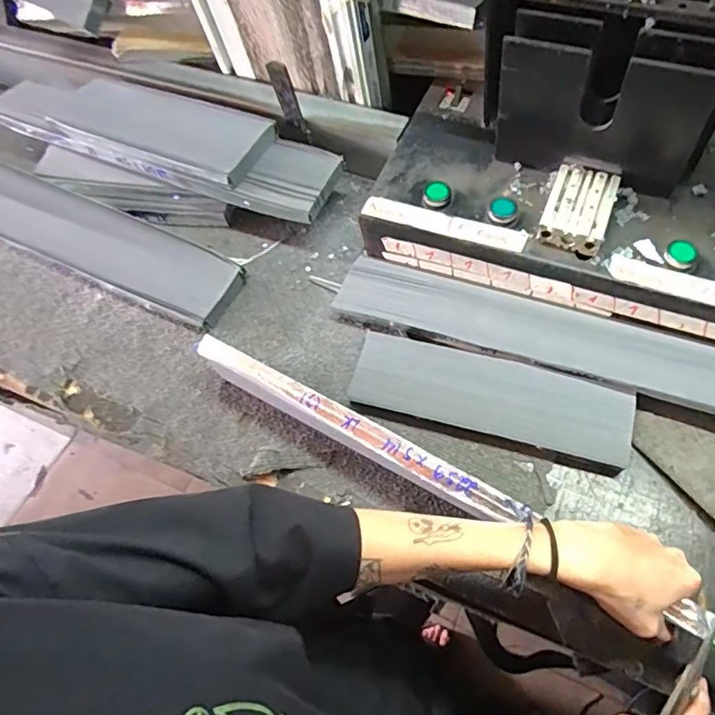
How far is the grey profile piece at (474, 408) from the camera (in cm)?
51.4
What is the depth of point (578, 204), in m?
0.494
